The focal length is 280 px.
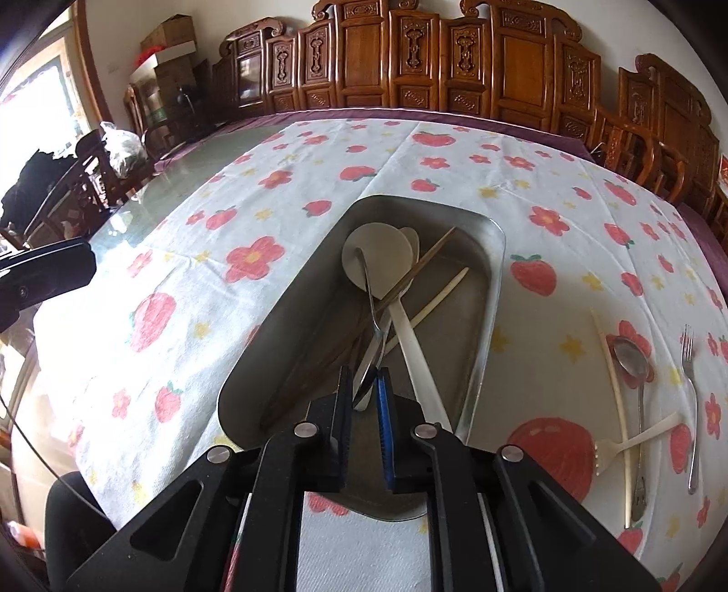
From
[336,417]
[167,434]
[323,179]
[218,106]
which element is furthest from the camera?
[218,106]

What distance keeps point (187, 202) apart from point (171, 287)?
0.229m

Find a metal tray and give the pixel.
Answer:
(493, 292)

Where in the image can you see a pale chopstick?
[609, 364]

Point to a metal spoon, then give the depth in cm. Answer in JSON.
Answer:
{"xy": [368, 284], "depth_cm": 20.8}

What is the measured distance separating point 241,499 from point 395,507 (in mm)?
108

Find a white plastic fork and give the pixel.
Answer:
(636,439)

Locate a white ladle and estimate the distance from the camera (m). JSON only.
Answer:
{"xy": [382, 259], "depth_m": 0.213}

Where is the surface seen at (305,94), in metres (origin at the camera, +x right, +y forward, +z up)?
(-0.291, 1.104, 1.085)

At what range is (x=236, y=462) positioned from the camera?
6.5 cm

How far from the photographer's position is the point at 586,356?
170 millimetres

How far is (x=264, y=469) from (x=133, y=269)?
409mm

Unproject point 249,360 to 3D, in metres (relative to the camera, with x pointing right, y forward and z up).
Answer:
(-0.063, 0.147, -0.030)

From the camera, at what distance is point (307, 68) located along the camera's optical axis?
1.005 metres

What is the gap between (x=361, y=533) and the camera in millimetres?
124

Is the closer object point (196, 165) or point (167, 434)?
point (167, 434)

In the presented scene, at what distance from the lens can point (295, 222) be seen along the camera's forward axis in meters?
0.305

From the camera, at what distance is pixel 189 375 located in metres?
0.198

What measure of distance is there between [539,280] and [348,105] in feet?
4.246

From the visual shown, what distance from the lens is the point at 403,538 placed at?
0.392 ft

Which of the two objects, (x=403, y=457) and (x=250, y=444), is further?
(x=250, y=444)

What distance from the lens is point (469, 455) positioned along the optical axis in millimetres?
66

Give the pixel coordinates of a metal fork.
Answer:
(689,367)
